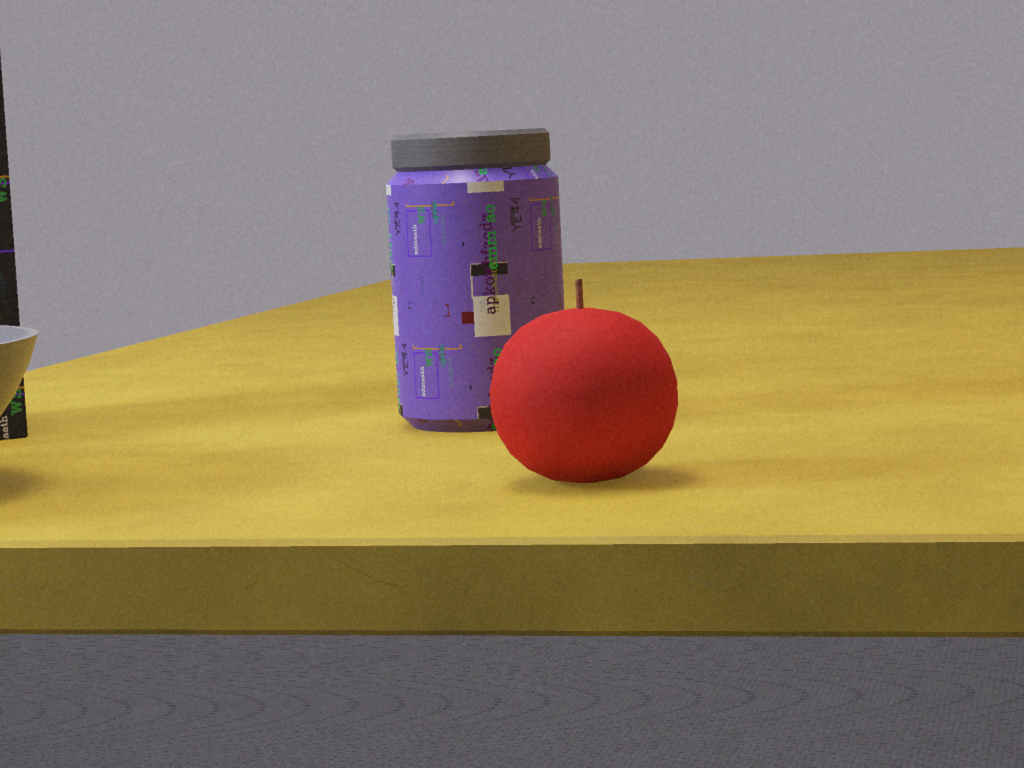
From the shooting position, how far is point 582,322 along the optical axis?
0.794 meters

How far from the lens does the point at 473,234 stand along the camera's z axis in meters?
0.950

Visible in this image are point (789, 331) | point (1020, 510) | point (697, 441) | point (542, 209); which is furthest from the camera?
point (789, 331)

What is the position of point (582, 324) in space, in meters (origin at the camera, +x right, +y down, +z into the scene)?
(0.023, -0.020, 0.793)

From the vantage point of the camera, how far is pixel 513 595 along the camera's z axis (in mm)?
712

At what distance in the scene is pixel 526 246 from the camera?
95.7 centimetres

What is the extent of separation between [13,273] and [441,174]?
196 millimetres

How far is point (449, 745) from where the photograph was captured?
376.9cm

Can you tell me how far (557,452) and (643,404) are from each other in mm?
33

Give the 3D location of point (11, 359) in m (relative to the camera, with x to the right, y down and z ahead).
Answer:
(-0.177, -0.009, 0.844)

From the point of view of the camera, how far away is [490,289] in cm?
95.2

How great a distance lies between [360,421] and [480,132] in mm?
145

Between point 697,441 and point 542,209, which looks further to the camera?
point 542,209

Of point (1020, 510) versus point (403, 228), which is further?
point (403, 228)

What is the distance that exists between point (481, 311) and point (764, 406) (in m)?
0.134

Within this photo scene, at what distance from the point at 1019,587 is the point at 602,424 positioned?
16.3 centimetres

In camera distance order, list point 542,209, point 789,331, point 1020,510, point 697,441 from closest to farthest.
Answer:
point 1020,510, point 697,441, point 542,209, point 789,331

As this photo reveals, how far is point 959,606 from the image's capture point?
68.1 centimetres

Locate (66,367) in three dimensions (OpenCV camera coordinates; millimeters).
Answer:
(-251, -9, 1343)

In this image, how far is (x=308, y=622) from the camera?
2.391 ft

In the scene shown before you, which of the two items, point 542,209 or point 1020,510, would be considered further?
point 542,209

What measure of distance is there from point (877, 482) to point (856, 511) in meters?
0.057

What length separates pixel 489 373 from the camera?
0.956 m
